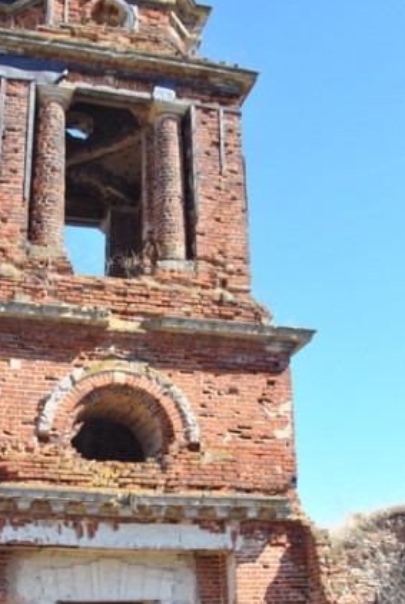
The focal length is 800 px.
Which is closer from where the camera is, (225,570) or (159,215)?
(225,570)

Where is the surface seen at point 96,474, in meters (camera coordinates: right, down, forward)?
(-1.22, 1.99, 9.08)

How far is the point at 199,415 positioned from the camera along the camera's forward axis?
987 cm

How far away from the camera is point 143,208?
12128 millimetres

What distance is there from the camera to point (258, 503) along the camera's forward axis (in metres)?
9.23

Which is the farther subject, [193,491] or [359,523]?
[359,523]

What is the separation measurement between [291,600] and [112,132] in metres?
8.19

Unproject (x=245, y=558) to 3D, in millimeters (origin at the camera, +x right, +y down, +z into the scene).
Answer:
(502, 2976, 9149)

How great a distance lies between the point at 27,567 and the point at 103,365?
2.56m

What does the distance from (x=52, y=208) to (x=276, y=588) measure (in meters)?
5.77

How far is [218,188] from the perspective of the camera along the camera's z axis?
11963 millimetres

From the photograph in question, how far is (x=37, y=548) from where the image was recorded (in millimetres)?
8643

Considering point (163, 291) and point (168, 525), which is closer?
point (168, 525)

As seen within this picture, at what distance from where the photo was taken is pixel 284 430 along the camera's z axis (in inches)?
401

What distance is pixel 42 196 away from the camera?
1114 cm

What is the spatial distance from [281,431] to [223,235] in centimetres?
304

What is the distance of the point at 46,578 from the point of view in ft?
28.2

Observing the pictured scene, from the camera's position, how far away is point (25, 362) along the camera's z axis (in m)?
9.44

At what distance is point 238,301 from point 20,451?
3702 mm

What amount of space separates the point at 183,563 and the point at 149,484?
1026 mm

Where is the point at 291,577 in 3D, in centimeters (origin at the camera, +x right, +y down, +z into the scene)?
(104, 323, 927)
